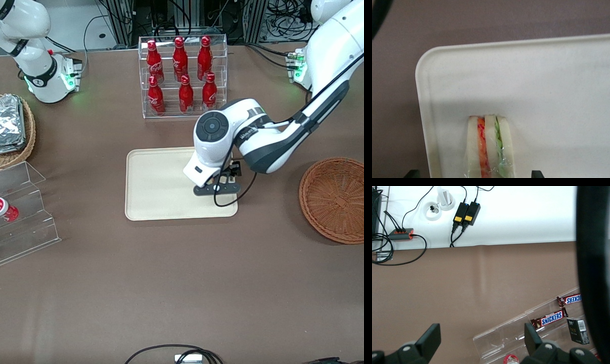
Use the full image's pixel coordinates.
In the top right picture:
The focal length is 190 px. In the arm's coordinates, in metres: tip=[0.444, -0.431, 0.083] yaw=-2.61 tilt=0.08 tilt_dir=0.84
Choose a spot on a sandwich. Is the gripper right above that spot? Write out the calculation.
Sandwich: at (489, 168)
Going straight down, the gripper lands at: (482, 153)
Offset right in the image ≈ 0.007 m
Offset up in the image ≈ -0.013 m
Image right, in the arm's axes = (cos(yaw), sin(yaw)) = (cos(-2.61), sin(-2.61)) = (-0.862, -0.507)
Image up, in the arm's axes = (-sin(yaw), cos(yaw)) = (0.507, -0.862)
Move = offset right × image right + offset up × image up = 0.007 × (-0.862, -0.507) + (-0.013) × (0.507, -0.862) = (-0.013, 0.008) m
New position = tip + move = (0.444, -0.431) + (-0.013, 0.008) = (0.431, -0.423) m
Length of the move = √((-0.013)² + 0.008²) = 0.015 m
Lined up (within 0.02 m)? 0.015 < 0.02, so yes
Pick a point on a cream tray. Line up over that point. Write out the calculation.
Cream tray: at (568, 90)
Going straight down, the gripper lands at: (482, 153)
Offset right in the image ≈ 0.098 m
Offset up in the image ≈ 0.064 m
Image right, in the arm's axes = (cos(yaw), sin(yaw)) = (cos(-2.61), sin(-2.61)) = (-0.862, -0.507)
Image up, in the arm's axes = (-sin(yaw), cos(yaw)) = (0.507, -0.862)
Move = offset right × image right + offset up × image up = 0.098 × (-0.862, -0.507) + 0.064 × (0.507, -0.862) = (-0.052, -0.105) m
New position = tip + move = (0.444, -0.431) + (-0.052, -0.105) = (0.392, -0.536) m
Length of the move = √((-0.052)² + (-0.105)²) = 0.117 m
Lined up to begin with (within 0.02 m)? 0.117 ≥ 0.02, so no
